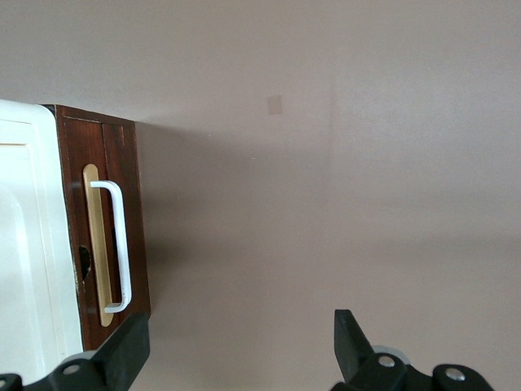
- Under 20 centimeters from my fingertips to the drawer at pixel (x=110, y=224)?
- no
